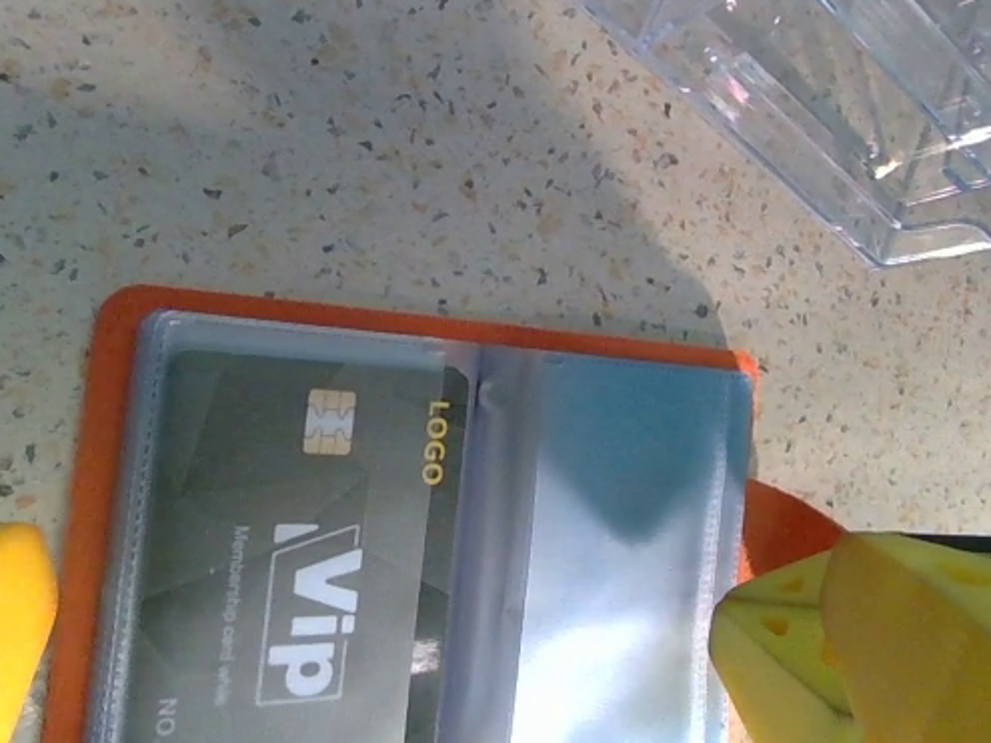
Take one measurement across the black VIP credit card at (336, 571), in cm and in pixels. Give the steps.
Real size ~ 5.4 cm
Edges: (142, 556), (448, 580)
Apparent size = sqrt((448 - 142)**2 + (580 - 556)**2) = 307 px
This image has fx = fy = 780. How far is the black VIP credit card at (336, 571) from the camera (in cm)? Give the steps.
Distance = focal length * real size / apparent size = 780 * 5.4 / 307 = 13.7 cm
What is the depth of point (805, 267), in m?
0.20
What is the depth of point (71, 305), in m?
0.13
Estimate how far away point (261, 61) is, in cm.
14.3
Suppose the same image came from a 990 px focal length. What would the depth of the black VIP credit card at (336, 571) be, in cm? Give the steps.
Distance = focal length * real size / apparent size = 990 * 5.4 / 307 = 17.4 cm
